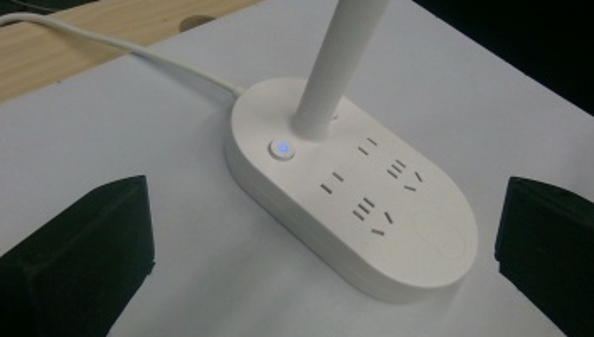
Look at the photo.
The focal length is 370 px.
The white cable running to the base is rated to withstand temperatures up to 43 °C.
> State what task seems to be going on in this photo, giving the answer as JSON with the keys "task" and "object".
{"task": "positioning a gripper around or near an object", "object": "white power strip with an upright post"}
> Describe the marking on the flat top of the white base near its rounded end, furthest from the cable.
A faint circular outline
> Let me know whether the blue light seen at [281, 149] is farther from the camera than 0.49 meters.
No
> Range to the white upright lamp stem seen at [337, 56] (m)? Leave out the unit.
0.186
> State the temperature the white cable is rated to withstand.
Up to 43 °C
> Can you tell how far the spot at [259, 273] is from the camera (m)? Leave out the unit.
0.208
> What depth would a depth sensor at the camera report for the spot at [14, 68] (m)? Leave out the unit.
0.269
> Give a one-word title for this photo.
Outlets
